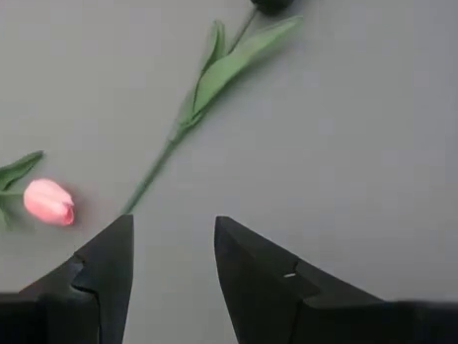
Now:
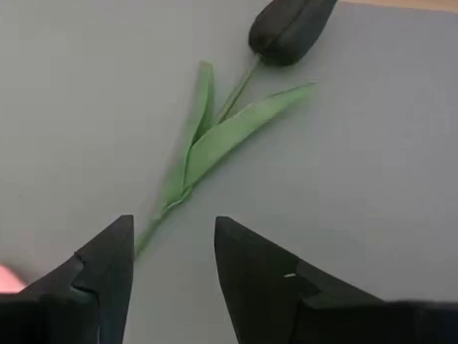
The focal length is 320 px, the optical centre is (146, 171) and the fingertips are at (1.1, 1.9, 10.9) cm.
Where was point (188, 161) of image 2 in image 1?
[197, 89]
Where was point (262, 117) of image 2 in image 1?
[256, 48]
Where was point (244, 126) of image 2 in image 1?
[241, 55]
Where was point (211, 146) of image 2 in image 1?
[215, 74]
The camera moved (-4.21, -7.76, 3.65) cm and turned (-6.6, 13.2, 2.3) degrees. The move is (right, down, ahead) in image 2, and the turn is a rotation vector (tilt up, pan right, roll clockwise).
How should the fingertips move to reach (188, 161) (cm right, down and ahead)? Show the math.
Match in image 1: (197, 89)
Lens distortion: small
Corrected for the turn = (197, 89) rotated by (6.6, -13.2, -2.3) degrees = (119, 49)
Shift in y = 49 − 161 = -112 px
Pixels from centre = 49 − 171 = -122 px
Depth = (focal length × move down − pixels from centre × move ahead) ÷ shift = (320 × (-7.76) − (-122) × 3.65) ÷ (-112) = (-2483.2 − (-445.3)) ÷ (-112) = -2037.9 ÷ (-112) = 18.2 cm
Right of the camera = (x − centre x) × depth ÷ focal length = (188 − 146) × 18.2 ÷ 320 = 2.4 cm
Down from the camera = (y − centre y) × depth ÷ focal length = (161 − 171) × 18.2 ÷ 320 = -0.6 cm
From the fingertips = (right, down, depth) − fingertips = (2.4, -0.6, 18.2) − (1.1, 1.9, 10.9) = (1.3, -2.5, 7.3) cm
Is that point where the fingertips would close? no
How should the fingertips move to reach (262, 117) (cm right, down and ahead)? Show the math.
Match in image 1: (256, 48)
Lens distortion: small
Corrected for the turn = (256, 48) rotated by (6.6, -13.2, -2.3) degrees = (176, 8)
Shift in y = 8 − 117 = -109 px
Pixels from centre = 8 − 171 = -163 px
Depth = (focal length × move down − pixels from centre × move ahead) ÷ shift = (320 × (-7.76) − (-163) × 3.65) ÷ (-109) = (-2483.2 − (-594.95)) ÷ (-109) = -1888.25 ÷ (-109) = 17.3 cm
Right of the camera = (x − centre x) × depth ÷ focal length = (262 − 146) × 17.3 ÷ 320 = 6.3 cm
Down from the camera = (y − centre y) × depth ÷ focal length = (117 − 171) × 17.3 ÷ 320 = -2.9 cm
From the fingertips = (right, down, depth) − fingertips = (6.3, -2.9, 17.3) − (1.1, 1.9, 10.9) = (5.2, -4.8, 6.4) cm
Is that point where the fingertips would close? no
